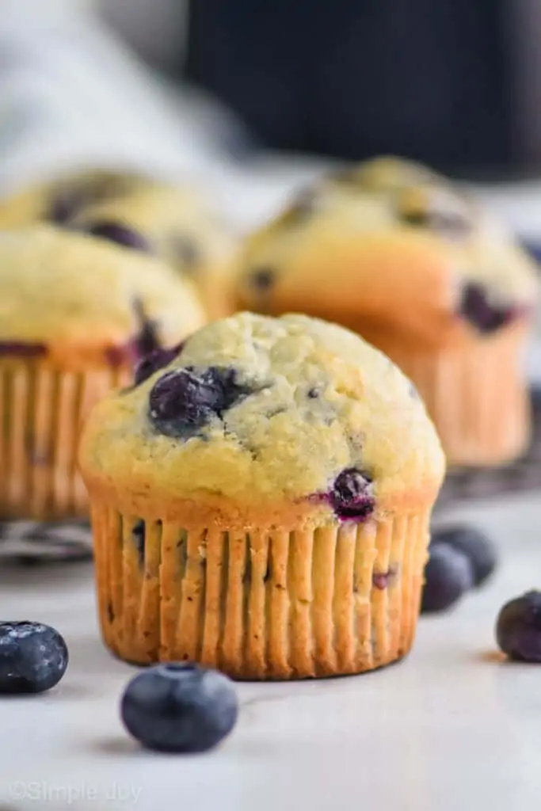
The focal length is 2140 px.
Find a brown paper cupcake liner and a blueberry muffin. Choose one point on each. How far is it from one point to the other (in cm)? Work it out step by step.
Brown paper cupcake liner: pixel (260, 595), depth ≈ 39.2 cm
Blueberry muffin: pixel (261, 501), depth ≈ 38.8 cm
Gap in the image plane ≈ 1.7 cm
Depth gap = 39.2 - 38.8 = 0.4 cm
Total distance = √(gap in the image plane² + depth gap²) = √(1.7² + 0.4²) = 1.7 cm
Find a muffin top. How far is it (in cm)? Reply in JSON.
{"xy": [265, 427], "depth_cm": 39.2}
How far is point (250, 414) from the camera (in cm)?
39.5
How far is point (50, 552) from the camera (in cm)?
46.0
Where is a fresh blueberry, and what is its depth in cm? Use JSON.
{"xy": [179, 708], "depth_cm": 35.3}
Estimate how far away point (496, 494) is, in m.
0.537
